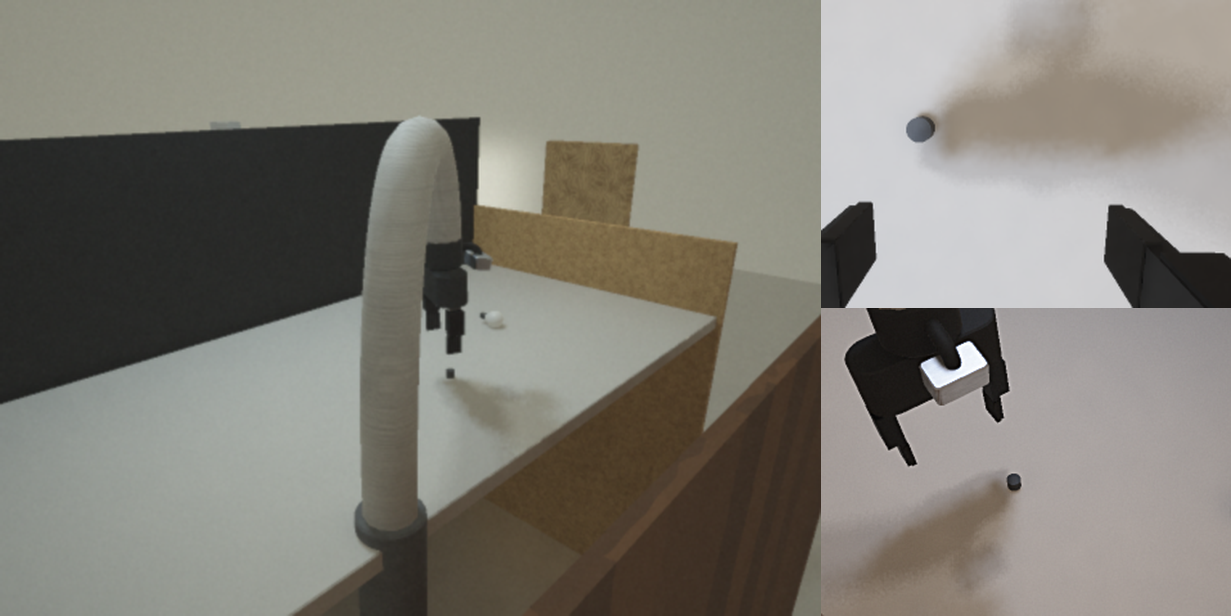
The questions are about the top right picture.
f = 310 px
(1) you need to point at the cap - up or down in your camera picture? Answer in JSON.
Solution: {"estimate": "up"}
(2) How far apart sideways are the gripper tips and the cap, and in what direction in cm? Answer in JSON. Positive means left.
Solution: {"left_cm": 4.9}
(3) Ignoring left-right and up-down, how far ahead of the fingers along the gripper's axis is the cap in cm? Answer in JSON.
Solution: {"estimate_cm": 8.8}
